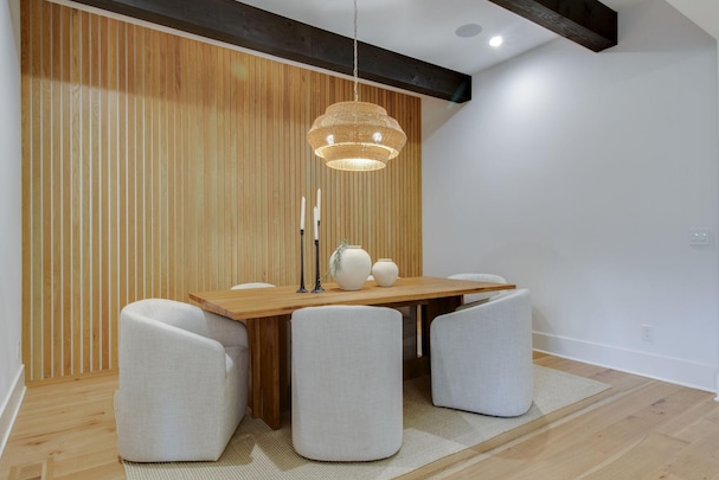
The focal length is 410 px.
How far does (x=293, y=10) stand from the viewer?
3249 mm

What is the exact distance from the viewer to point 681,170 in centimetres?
298

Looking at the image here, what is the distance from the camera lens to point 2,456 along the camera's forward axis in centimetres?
199

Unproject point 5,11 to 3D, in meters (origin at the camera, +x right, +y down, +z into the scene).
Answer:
(-2.14, -1.38, 2.49)

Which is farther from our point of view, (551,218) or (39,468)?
(551,218)

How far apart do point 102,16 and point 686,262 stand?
477 centimetres

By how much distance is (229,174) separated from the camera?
3.82 meters

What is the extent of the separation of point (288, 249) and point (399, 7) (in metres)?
2.36

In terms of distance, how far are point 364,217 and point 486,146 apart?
1.55 metres

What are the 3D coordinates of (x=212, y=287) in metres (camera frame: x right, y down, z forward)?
(-1.32, 0.43, 3.70)

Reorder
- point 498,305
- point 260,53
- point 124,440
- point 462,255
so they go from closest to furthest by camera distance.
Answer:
point 124,440
point 498,305
point 260,53
point 462,255

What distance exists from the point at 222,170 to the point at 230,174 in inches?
3.3

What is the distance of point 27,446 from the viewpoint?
6.87ft

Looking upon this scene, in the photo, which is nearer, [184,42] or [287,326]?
[287,326]

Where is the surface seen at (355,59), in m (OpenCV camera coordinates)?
(-0.03, -1.54, 3.54)

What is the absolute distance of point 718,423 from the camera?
91.3 inches

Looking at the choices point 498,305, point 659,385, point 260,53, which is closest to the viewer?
point 498,305

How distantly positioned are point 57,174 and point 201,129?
1.16 metres

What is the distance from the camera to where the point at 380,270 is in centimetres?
287

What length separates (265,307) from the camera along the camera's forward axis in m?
1.99

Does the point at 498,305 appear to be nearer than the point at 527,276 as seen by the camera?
Yes

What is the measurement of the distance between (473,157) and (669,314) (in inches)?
93.2

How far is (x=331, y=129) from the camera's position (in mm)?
2544
